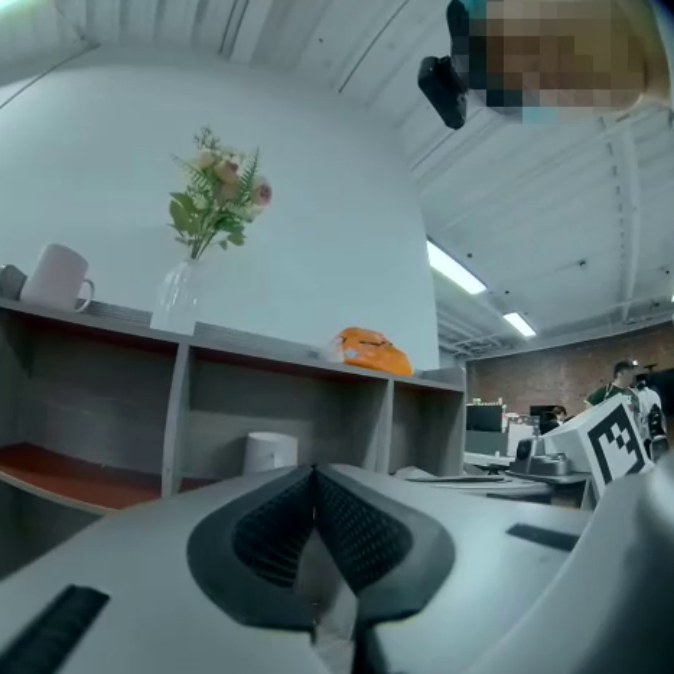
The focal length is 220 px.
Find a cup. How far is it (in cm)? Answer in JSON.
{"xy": [273, 452], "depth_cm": 29.3}
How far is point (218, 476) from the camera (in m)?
0.33
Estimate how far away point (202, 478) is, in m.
0.32
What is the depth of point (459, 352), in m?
4.57
